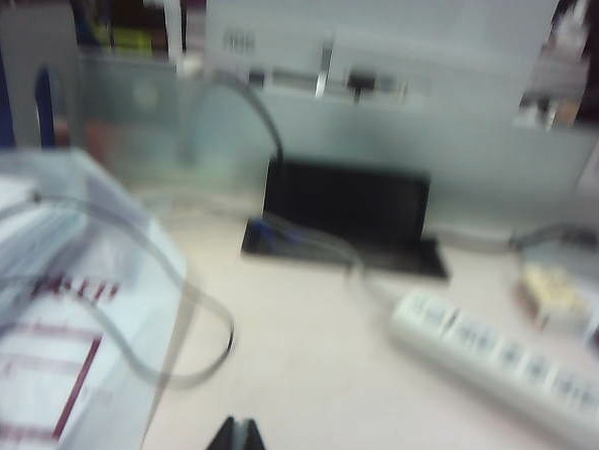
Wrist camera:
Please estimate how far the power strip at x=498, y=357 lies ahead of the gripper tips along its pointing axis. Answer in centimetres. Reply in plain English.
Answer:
In the gripper's forward direction, the gap from the tips to the power strip at x=498, y=357 measures 24.3 centimetres.
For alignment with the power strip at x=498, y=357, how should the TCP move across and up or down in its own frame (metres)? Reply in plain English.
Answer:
The alignment correction needed for the power strip at x=498, y=357 in the gripper frame is 0.195 metres to the right and 0.205 metres down.
